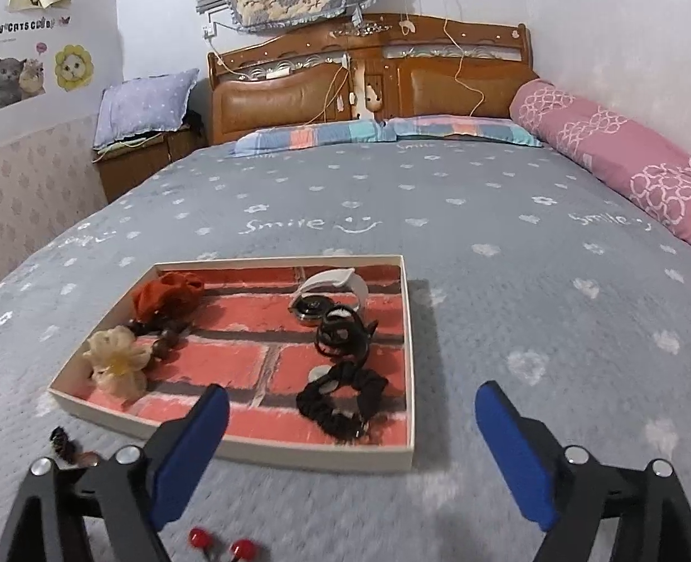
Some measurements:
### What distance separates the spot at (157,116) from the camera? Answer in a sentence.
The photo places the spot at (157,116) at a depth of 58.2 inches.

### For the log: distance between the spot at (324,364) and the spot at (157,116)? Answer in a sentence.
The distance from the spot at (324,364) to the spot at (157,116) is 71.6 inches.

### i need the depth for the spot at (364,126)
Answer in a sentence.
The camera is separated from the spot at (364,126) by 50.5 inches.

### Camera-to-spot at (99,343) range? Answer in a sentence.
From the viewpoint of this photo, the spot at (99,343) is 9.9 inches away.

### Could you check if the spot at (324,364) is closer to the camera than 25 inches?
yes

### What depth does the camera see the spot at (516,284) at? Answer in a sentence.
The depth of the spot at (516,284) is 14.3 inches.

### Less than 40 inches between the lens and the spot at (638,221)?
yes

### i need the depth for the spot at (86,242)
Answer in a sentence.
The photo places the spot at (86,242) at a depth of 26.1 inches.

